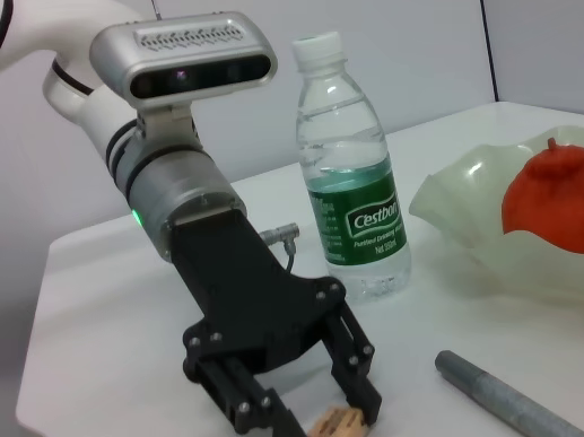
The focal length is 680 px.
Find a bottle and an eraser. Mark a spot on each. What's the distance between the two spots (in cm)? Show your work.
Bottle: at (340, 134), depth ~ 43.5 cm
Eraser: at (340, 430), depth ~ 32.1 cm
Gap in the image plane ~ 14.9 cm
Depth gap = 43.5 - 32.1 = 11.4 cm
Straight-line distance = sqrt(gap in the image plane**2 + depth gap**2) = sqrt(14.9**2 + 11.4**2) = 18.8 cm
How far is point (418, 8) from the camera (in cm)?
88.0
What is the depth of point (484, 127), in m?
0.833
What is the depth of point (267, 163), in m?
0.879
